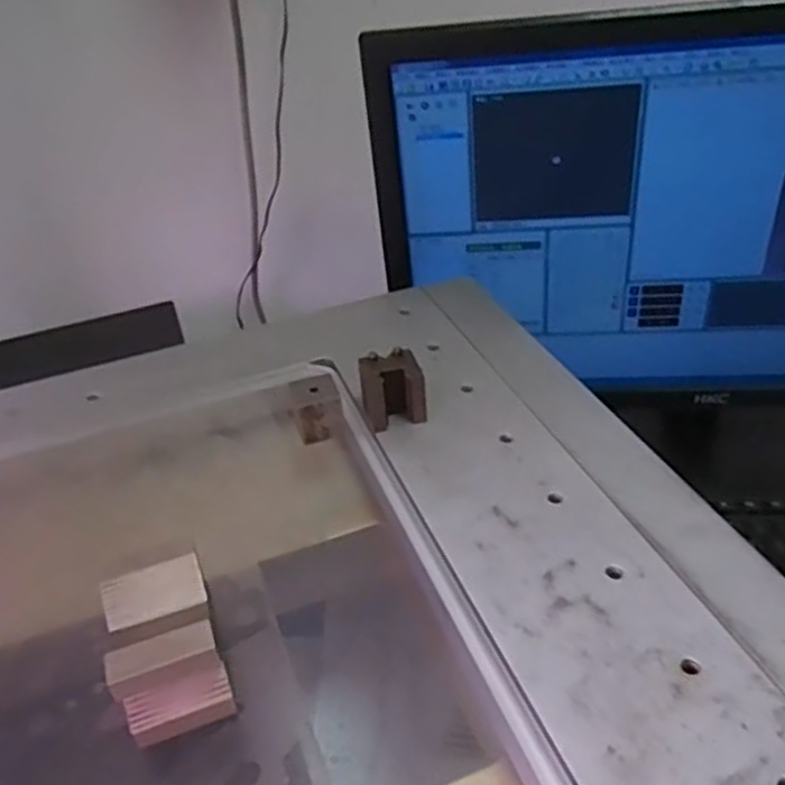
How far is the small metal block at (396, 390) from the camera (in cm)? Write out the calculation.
Opposite edges: (370, 352), (385, 430)
Real size ≈ 4.4 cm
Size in the image = sqrt((385 - 370)^2 + (430 - 352)^2) = 79 px
Focal length ≈ 760 px
Depth = focal length * real size / size in the image = 760 * 4.4 / 79 = 42.3 cm
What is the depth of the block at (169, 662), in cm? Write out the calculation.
Opposite edges: (138, 569), (181, 735)
Real size ≈ 6.5 cm
Size in the image = sqrt((181 - 138)^2 + (735 - 569)^2) = 171 px
Depth = focal length * real size / size in the image = 760 * 6.5 / 171 = 28.9 cm
